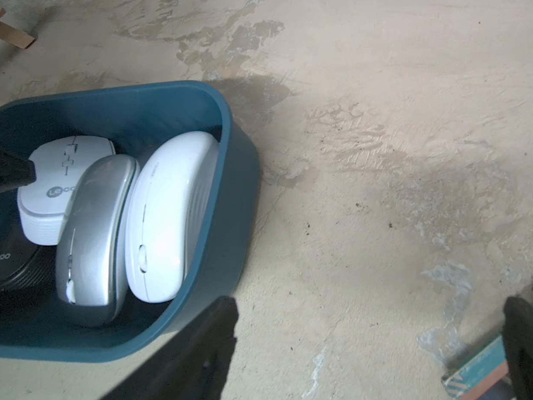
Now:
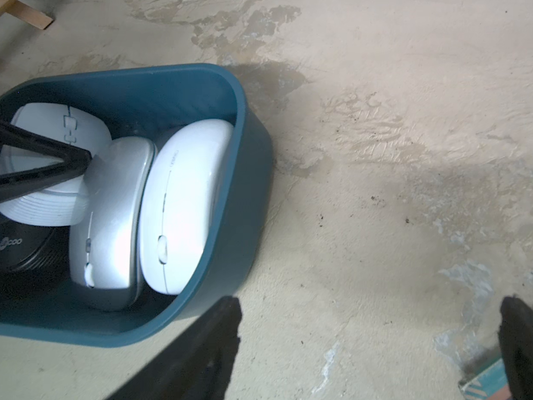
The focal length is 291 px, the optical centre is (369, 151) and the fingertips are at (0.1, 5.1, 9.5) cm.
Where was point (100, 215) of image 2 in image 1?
[81, 231]
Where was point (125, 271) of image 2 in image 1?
[105, 286]
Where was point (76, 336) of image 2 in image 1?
[64, 353]
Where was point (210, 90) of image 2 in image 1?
[195, 105]
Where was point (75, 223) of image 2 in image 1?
[60, 242]
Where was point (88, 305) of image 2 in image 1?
[72, 322]
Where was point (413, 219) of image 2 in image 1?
[396, 224]
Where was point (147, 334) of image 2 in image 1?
[136, 348]
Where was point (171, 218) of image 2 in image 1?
[151, 228]
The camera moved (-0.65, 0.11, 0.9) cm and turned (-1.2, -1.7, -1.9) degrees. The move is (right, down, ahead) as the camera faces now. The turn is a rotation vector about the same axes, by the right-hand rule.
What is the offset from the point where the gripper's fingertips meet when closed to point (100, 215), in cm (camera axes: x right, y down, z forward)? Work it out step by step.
Same point in image 1: (81, 231)
Lens distortion: small
Corrected for the turn = (81, 231) rotated by (1.2, 1.7, 1.9) degrees = (97, 213)
Parallax in x = 97 - 100 = -3 px, too small to triangulate
Depth ~ 20.2 cm
Right of the camera ~ -18.8 cm
Down from the camera ~ 4.2 cm
Offset = (right, down, depth) - fingertips = (-18.8, 4.2, 20.2) - (0.1, 5.1, 9.5) = (-18.9, -0.9, 10.7) cm
Between the fingers? no
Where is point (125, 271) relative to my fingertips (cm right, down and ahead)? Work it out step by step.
Same point in image 1: (105, 286)
Lens distortion: small
Corrected for the turn = (105, 286) rotated by (1.2, 1.7, 1.9) degrees = (119, 267)
Parallax in x = 119 - 125 = -6 px, too small to triangulate
Depth ~ 19.1 cm
Right of the camera ~ -16.1 cm
Down from the camera ~ 7.4 cm
Offset = (right, down, depth) - fingertips = (-16.1, 7.4, 19.1) - (0.1, 5.1, 9.5) = (-16.2, 2.3, 9.6) cm
Between the fingers? no
